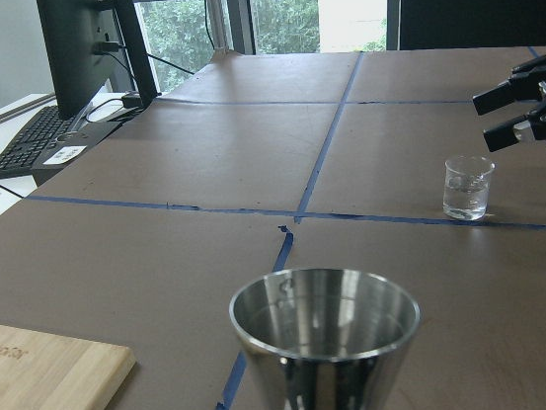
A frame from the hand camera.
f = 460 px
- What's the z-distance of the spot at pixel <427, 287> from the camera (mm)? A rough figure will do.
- approximately 424 mm
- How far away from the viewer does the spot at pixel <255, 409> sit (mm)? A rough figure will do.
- approximately 331 mm
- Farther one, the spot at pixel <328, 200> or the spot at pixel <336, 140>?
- the spot at pixel <336, 140>
